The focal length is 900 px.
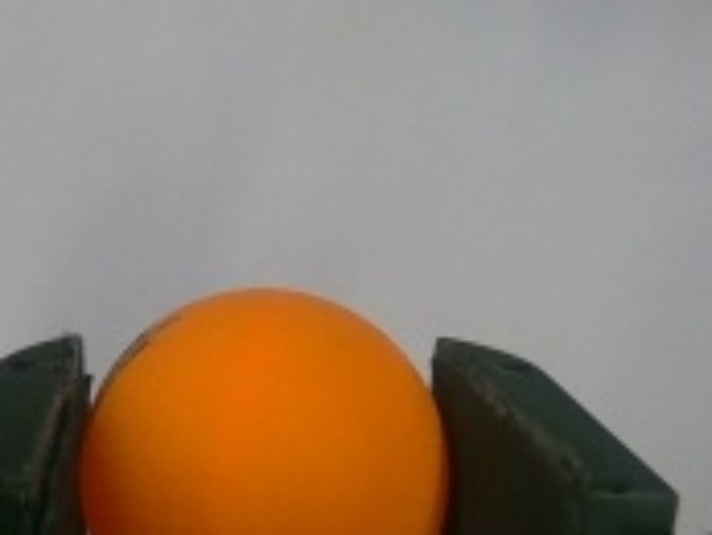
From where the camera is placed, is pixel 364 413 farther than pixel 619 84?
No

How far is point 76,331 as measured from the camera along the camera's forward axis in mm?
320

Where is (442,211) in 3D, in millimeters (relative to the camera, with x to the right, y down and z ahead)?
(29, -19, 332)

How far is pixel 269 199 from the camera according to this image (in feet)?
1.113

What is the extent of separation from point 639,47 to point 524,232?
85mm

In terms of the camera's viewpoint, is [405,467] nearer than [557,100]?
Yes

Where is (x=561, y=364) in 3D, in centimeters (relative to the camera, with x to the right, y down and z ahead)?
(6.4, 3.2, 30.4)

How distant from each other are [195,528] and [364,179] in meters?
0.273

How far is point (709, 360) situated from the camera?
30.2 cm

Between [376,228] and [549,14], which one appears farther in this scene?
[549,14]

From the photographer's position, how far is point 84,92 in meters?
0.369

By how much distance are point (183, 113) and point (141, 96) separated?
0.021 metres

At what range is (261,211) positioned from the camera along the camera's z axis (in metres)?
0.337

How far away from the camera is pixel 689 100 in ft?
1.132

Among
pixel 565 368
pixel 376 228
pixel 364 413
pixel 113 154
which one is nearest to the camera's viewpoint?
pixel 364 413

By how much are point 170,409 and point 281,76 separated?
0.301 m

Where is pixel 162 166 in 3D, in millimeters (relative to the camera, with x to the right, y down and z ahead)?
(-77, -40, 350)

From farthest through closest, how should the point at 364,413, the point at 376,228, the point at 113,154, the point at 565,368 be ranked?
the point at 113,154 → the point at 376,228 → the point at 565,368 → the point at 364,413

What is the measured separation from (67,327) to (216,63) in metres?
0.125

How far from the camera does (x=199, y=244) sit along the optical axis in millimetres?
333

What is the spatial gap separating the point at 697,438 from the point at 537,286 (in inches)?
2.67

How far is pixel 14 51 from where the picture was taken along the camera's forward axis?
15.07 inches

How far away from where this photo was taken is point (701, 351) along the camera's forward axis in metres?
0.304
